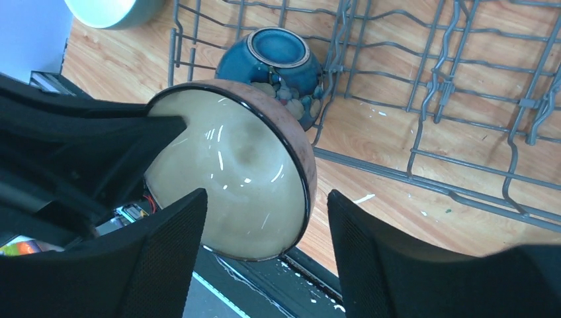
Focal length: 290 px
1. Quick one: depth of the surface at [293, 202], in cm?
~19 cm.
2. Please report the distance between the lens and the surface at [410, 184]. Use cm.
~33 cm.
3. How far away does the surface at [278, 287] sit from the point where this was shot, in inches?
~17 in.
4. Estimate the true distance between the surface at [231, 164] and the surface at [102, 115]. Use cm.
~10 cm.
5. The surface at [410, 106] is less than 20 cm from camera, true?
No.
